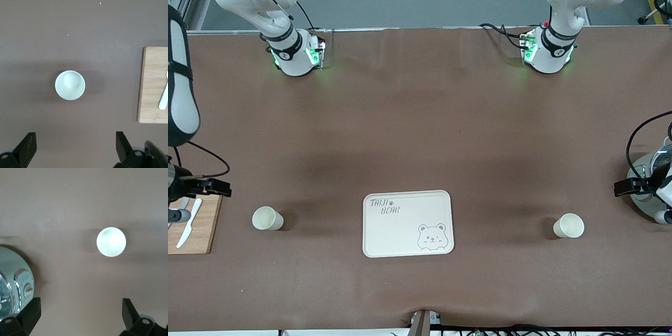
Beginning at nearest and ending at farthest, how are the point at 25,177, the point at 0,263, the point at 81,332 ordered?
1. the point at 0,263
2. the point at 25,177
3. the point at 81,332

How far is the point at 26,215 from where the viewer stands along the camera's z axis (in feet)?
1.474

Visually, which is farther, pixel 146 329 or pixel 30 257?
pixel 30 257

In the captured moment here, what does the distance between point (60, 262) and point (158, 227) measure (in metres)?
0.337

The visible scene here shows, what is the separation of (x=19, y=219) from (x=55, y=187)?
0.509 feet

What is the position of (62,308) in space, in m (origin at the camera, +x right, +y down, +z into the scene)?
(-0.077, 0.207, 0.503)

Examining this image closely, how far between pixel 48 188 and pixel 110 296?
0.404 meters

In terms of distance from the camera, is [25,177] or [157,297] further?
[157,297]

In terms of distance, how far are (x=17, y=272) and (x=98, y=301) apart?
0.925ft

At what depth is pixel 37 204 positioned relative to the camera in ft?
1.441

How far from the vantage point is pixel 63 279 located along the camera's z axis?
48.0 centimetres

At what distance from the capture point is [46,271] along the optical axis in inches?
18.91

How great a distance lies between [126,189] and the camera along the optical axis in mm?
409

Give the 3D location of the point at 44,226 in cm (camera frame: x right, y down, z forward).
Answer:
(-12.8, -8.1, 45.1)

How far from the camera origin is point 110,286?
47.1 cm

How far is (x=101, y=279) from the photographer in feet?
1.538

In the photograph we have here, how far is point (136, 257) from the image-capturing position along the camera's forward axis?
0.445 metres

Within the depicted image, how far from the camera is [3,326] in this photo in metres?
0.101

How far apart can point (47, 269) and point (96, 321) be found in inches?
10.15

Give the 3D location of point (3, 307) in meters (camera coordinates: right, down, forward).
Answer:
(-0.253, 0.174, 0.441)

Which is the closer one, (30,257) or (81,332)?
(30,257)

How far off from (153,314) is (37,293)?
0.421 metres

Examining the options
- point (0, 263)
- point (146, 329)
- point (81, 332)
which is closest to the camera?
point (146, 329)
